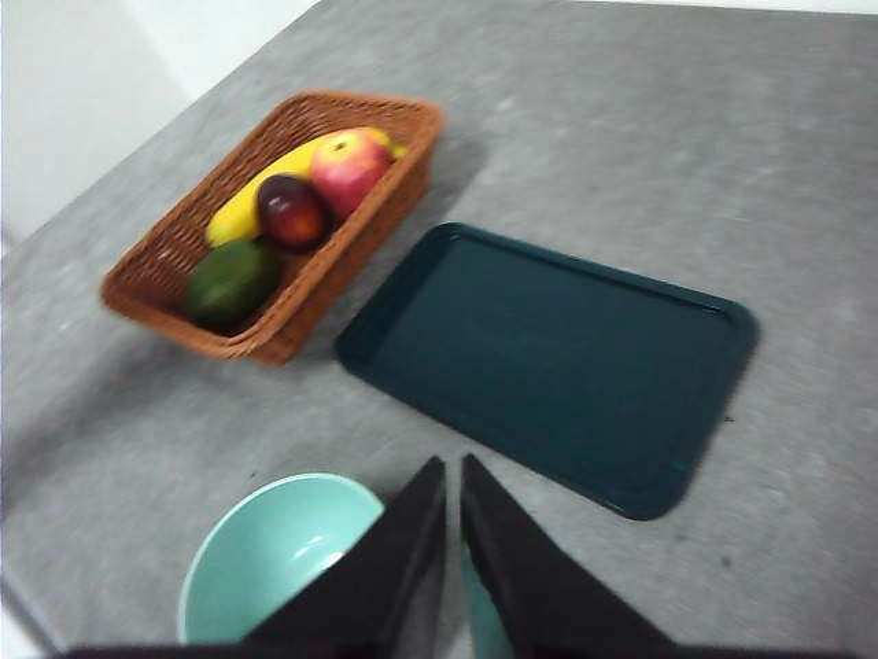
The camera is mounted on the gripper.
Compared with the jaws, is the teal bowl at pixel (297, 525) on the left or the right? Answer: left
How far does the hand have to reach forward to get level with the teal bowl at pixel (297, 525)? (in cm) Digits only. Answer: 19.8
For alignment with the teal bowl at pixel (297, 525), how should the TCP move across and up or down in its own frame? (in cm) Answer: left by 9.2 / down by 17.1
